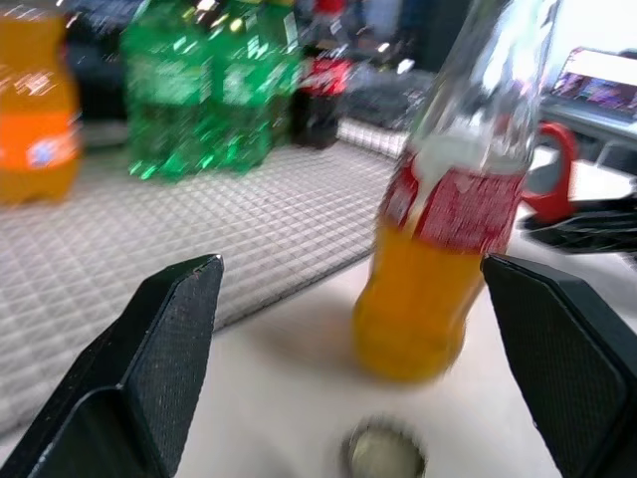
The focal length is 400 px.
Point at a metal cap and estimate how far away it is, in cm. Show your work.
Position in the image: (379, 450)
Opposite edges: (343, 448), (421, 448)
Apparent size = 421 − 343 = 78 px
Actual size ≈ 3.3 cm
Depth = focal length × actual size / apparent size = 400 × 3.3 / 78 = 16.9 cm
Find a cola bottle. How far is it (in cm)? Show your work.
Position in the image: (325, 49)
Opposite edges: (303, 70), (348, 77)
Apparent size = √((348 − 303)² + (77 − 70)²) = 46 px
Actual size ≈ 5.3 cm
Depth = focal length × actual size / apparent size = 400 × 5.3 / 46 = 46.1 cm
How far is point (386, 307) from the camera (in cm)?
18.5
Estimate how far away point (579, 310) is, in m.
0.068
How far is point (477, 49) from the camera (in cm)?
13.7
